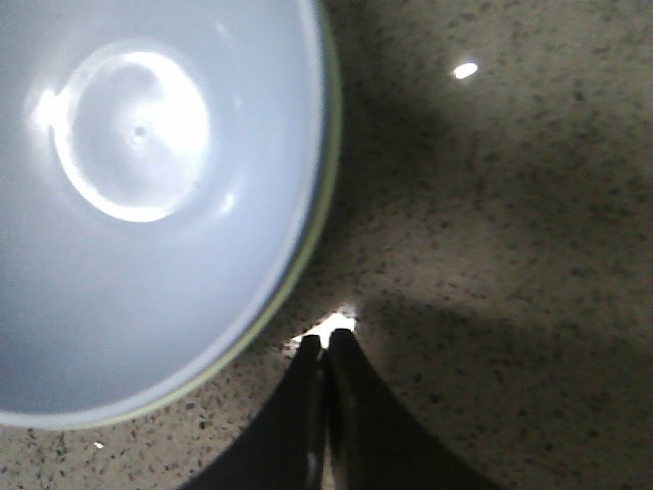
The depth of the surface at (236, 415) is 0.164 meters.
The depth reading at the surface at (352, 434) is 0.073 meters.
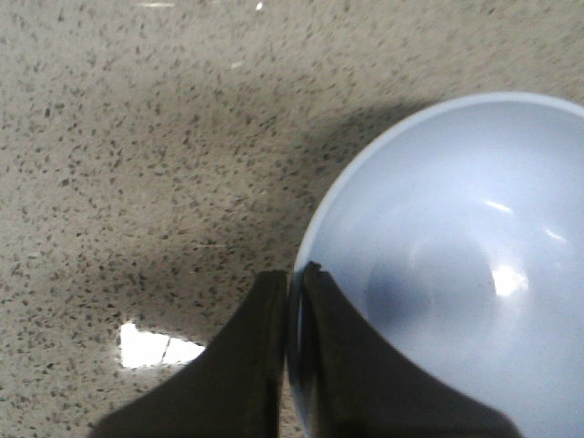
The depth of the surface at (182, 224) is 0.178 meters.
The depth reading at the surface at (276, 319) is 0.098 meters.
